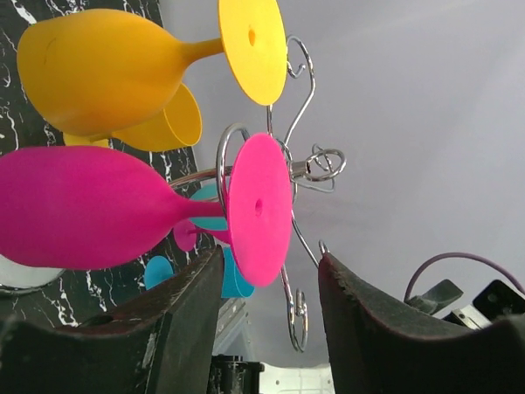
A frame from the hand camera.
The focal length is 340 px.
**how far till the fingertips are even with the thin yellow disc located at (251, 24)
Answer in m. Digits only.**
0.12

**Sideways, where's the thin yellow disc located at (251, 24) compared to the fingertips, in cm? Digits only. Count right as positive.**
-1

